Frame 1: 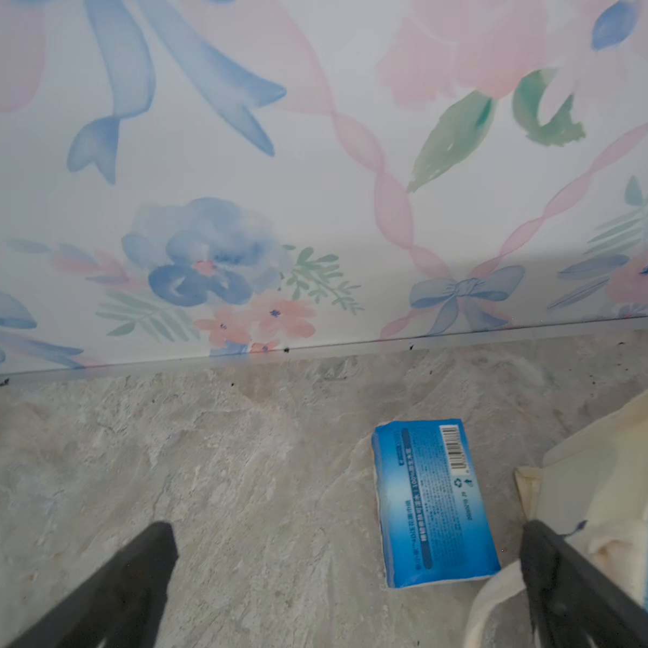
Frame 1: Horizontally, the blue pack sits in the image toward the right.
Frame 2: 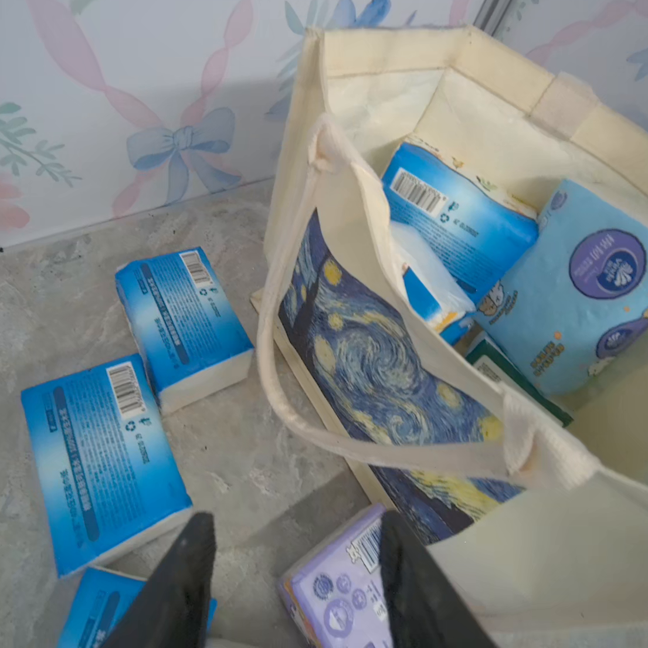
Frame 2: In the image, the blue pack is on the left.
